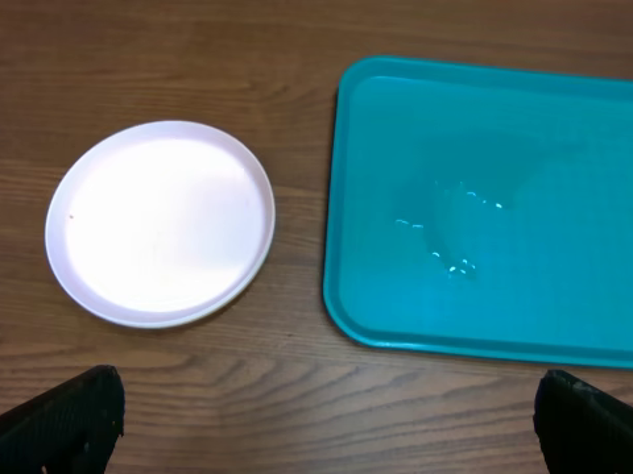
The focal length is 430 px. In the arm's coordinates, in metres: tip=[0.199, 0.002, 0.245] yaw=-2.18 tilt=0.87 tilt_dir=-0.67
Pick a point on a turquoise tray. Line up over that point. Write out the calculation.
Turquoise tray: at (537, 238)
Spot straight below the gripper: (303, 412)
Gap right in the image ≈ 0.211 m
Gap up in the image ≈ 0.150 m
Image right, in the arm's axes = (cos(yaw), sin(yaw)) = (cos(-2.18), sin(-2.18)) = (-0.572, -0.820)
Image up, in the arm's axes = (-sin(yaw), cos(yaw)) = (0.820, -0.572)
Move = gap right × image right + gap up × image up = 0.211 × (-0.572, -0.820) + 0.150 × (0.820, -0.572) = (0.002, -0.259) m
New position = tip + move = (0.199, 0.002) + (0.002, -0.259) = (0.201, -0.257) m
Length of the move = √(0.002² + (-0.259)²) = 0.259 m
Lined up before the move (within 0.02 m)? 0.259 ≥ 0.02, so no
